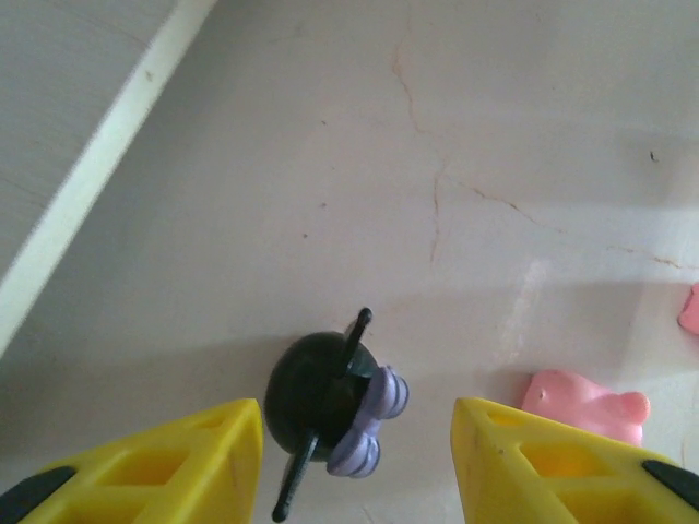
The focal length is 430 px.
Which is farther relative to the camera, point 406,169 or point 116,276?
point 406,169

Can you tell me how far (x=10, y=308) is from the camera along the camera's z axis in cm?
8.7

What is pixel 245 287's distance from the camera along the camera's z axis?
0.515 ft

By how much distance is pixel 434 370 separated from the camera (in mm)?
165

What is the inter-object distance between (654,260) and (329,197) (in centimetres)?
14.8

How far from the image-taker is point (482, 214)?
17.8 centimetres

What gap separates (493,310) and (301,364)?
0.092 metres

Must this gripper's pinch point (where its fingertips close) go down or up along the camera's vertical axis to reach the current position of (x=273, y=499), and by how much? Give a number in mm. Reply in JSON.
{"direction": "down", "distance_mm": 48}

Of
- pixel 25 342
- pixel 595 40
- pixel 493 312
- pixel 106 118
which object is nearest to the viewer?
pixel 106 118

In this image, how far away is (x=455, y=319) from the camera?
0.556ft

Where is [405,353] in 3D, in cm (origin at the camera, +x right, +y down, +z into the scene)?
(2.1, 3.5, 16.4)

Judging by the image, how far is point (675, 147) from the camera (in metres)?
0.201

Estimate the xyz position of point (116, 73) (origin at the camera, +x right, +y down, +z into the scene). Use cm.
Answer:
(-5.2, -4.2, 9.5)

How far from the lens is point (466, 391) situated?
166 millimetres

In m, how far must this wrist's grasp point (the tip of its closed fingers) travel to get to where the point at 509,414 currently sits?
0.032

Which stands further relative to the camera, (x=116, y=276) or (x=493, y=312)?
(x=493, y=312)

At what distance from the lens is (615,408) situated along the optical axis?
0.150 m

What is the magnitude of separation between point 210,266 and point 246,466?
0.088 metres

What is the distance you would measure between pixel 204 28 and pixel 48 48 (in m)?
0.088

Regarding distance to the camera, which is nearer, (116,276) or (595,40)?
(116,276)

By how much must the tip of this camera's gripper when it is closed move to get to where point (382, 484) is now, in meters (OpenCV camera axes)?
(0.010, 0.047, 0.063)

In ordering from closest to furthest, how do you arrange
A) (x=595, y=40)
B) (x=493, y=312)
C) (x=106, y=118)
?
(x=106, y=118) < (x=493, y=312) < (x=595, y=40)

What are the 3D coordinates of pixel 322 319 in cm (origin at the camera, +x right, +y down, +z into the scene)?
(-1.0, 2.2, 16.0)

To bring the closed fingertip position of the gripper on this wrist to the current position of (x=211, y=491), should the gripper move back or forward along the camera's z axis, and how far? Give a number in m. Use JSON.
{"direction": "back", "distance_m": 0.029}

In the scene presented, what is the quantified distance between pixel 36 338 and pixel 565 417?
18.3 centimetres

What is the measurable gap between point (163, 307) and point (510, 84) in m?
0.171

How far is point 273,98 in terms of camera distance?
169mm
